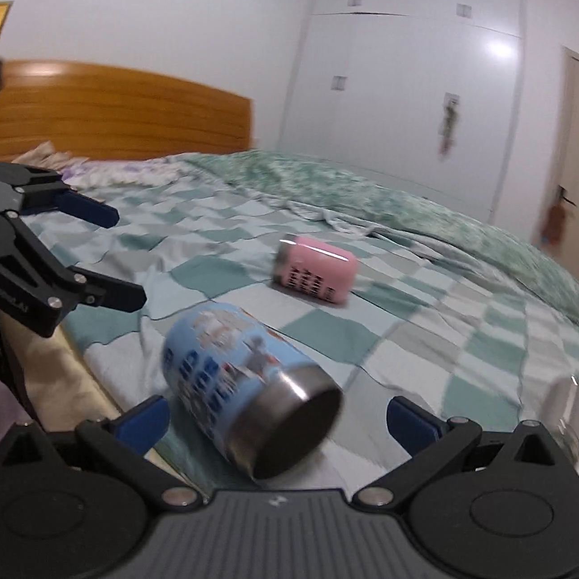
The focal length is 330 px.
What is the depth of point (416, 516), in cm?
4.8
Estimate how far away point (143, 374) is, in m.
0.258
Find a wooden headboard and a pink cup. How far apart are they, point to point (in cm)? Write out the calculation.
Wooden headboard: pixel (100, 112), depth ≈ 119.9 cm
Pink cup: pixel (314, 268), depth ≈ 46.5 cm
Offset in the image plane ≈ 129.2 cm
Depth offset = 119.9 - 46.5 = 73.4 cm
Straight-line distance = sqrt(offset in the image plane^2 + depth offset^2) = sqrt(129.2^2 + 73.4^2) = 148.6 cm
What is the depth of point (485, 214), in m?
1.729
